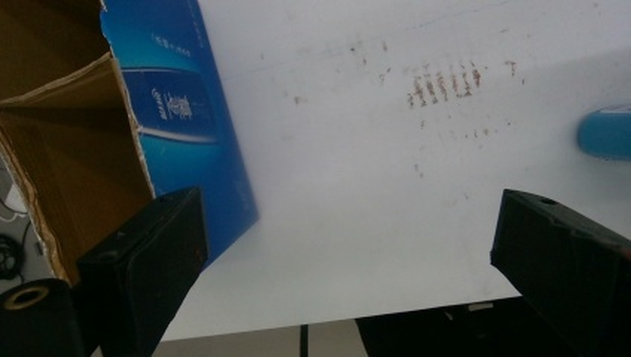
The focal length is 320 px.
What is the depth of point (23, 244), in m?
1.233
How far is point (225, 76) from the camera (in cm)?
34.7
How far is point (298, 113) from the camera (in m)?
0.345
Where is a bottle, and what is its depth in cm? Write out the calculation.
Pixel: (606, 134)
Edge pixels: (603, 109), (603, 156)
Apparent size = 156 − 109 = 47 px
Physical size ≈ 4.3 cm
Depth = focal length × physical size ÷ apparent size = 320 × 4.3 ÷ 47 = 29.3 cm
